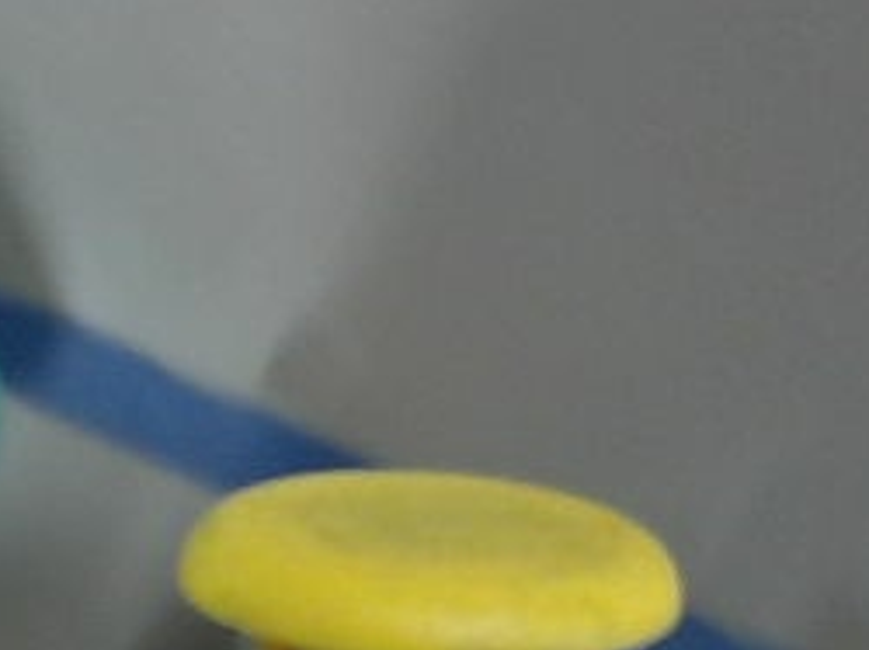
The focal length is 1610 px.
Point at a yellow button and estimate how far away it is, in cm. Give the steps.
Location: (401, 571)
Opposite edges: (182, 562), (678, 588)
Size in the image = sqrt((678 - 182)^2 + (588 - 562)^2) = 497 px
Actual size: about 4.4 cm
Depth = focal length * actual size / size in the image = 1610 * 4.4 / 497 = 14.3 cm
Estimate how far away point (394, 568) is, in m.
0.136
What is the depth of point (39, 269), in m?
0.178
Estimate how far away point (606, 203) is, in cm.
18.0
